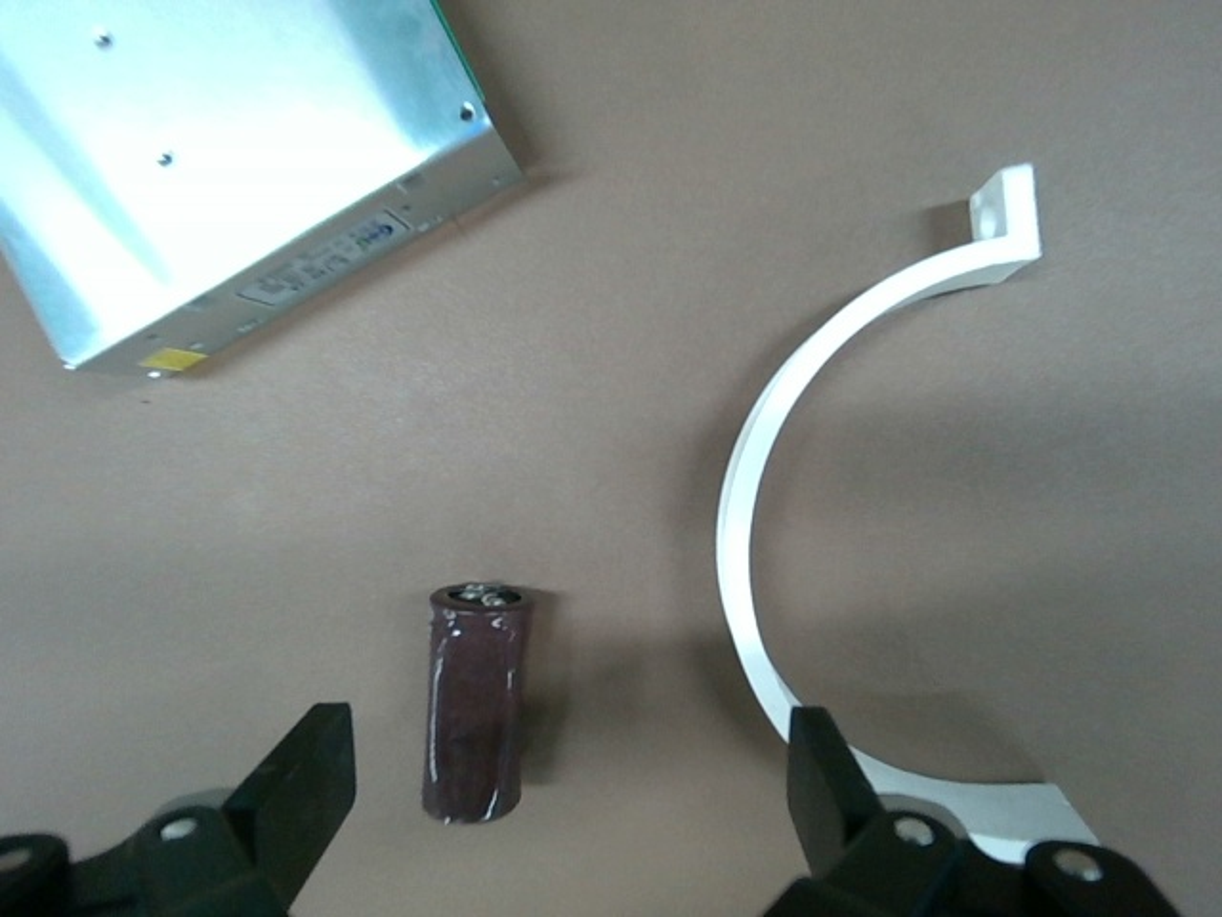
What gripper opening do I need for the dark brown capacitor (cm)? Number only.

2.5

What is the length of the dark brown capacitor at its widest or tallest, whichever is longer (cm)? Number only.

6.6

Tell me the distance from the viewpoint to the dark brown capacitor. Give it in cm. Number only.

20.1

